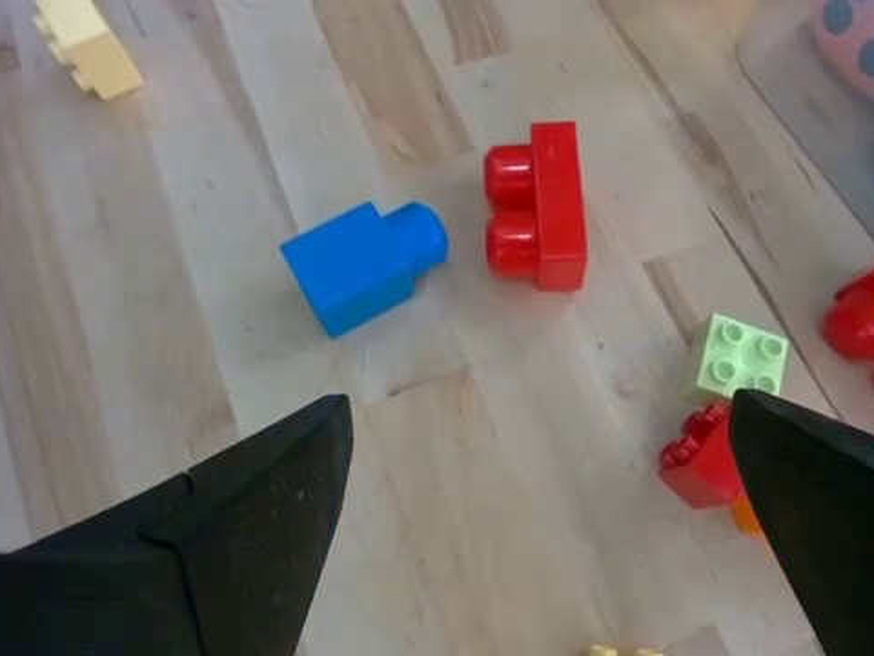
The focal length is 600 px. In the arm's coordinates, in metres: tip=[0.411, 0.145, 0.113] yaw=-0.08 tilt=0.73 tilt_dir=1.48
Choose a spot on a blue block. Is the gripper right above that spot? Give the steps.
Blue block: pixel (359, 257)
Where the gripper would land: (525, 489)
Error right in the image ≈ -0.061 m
Error up in the image ≈ 0.077 m
Image right, in the arm's axes = (cos(yaw), sin(yaw)) = (cos(-0.08), sin(-0.08)) = (0.997, -0.080)
Image up, in the arm's axes = (-sin(yaw), cos(yaw)) = (0.080, 0.997)
Move = error right × image right + error up × image up = -0.061 × (0.997, -0.080) + 0.077 × (0.080, 0.997) = (-0.055, 0.082) m
New position = tip + move = (0.411, 0.145) + (-0.055, 0.082) = (0.356, 0.227) m
Distance to move = √((-0.055)² + 0.082²) = 0.099 m
Lined up (within 0.02 m)? 0.099 ≥ 0.02, so no
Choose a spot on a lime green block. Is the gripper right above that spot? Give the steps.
Lime green block: pixel (740, 352)
Where the gripper would land: (525, 489)
Error right in the image ≈ 0.082 m
Error up in the image ≈ 0.050 m
Image right, in the arm's axes = (cos(yaw), sin(yaw)) = (cos(-0.08), sin(-0.08)) = (0.997, -0.080)
Image up, in the arm's axes = (-sin(yaw), cos(yaw)) = (0.080, 0.997)
Move = error right × image right + error up × image up = 0.082 × (0.997, -0.080) + 0.050 × (0.080, 0.997) = (0.086, 0.043) m
New position = tip + move = (0.411, 0.145) + (0.086, 0.043) = (0.497, 0.188) m
Distance to move = √(0.086² + 0.043²) = 0.096 m
Lined up (within 0.02 m)? 0.096 ≥ 0.02, so no
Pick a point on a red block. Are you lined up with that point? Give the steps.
Red block: pixel (536, 230)
Where the gripper would land: (525, 489)
Error right in the image ≈ 0.004 m
Error up in the image ≈ 0.094 m
Image right, in the arm's axes = (cos(yaw), sin(yaw)) = (cos(-0.08), sin(-0.08)) = (0.997, -0.080)
Image up, in the arm's axes = (-sin(yaw), cos(yaw)) = (0.080, 0.997)
Move = error right × image right + error up × image up = 0.004 × (0.997, -0.080) + 0.094 × (0.080, 0.997) = (0.012, 0.093) m
New position = tip + move = (0.411, 0.145) + (0.012, 0.093) = (0.423, 0.238) m
Distance to move = √(0.012² + 0.093²) = 0.094 m
Lined up (within 0.02 m)? 0.094 ≥ 0.02, so no
